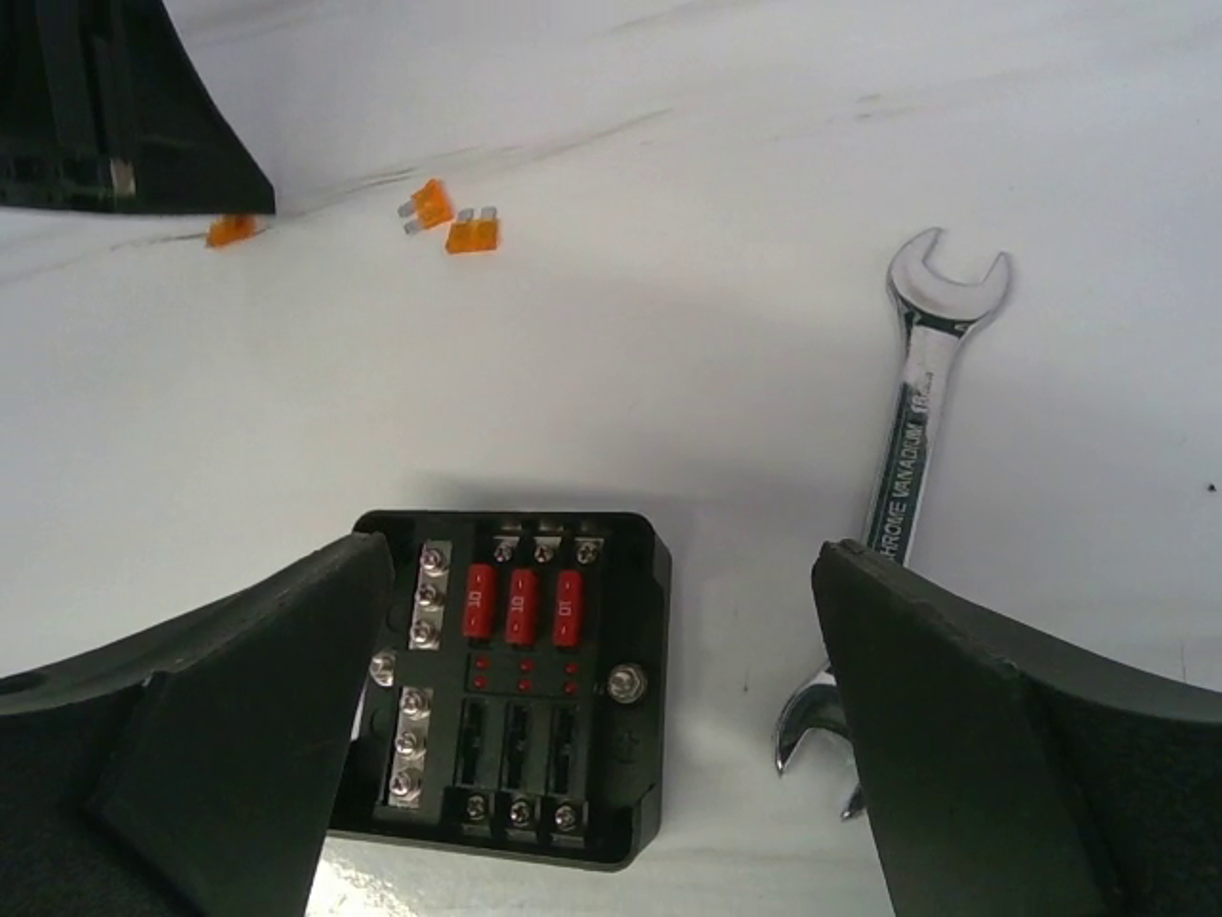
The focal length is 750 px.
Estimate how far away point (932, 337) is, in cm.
22.4
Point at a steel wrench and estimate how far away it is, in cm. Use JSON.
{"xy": [944, 310], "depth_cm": 22.5}
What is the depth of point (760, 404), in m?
0.233
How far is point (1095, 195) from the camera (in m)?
0.229
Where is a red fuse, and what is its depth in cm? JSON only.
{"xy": [569, 602], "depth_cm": 19.2}
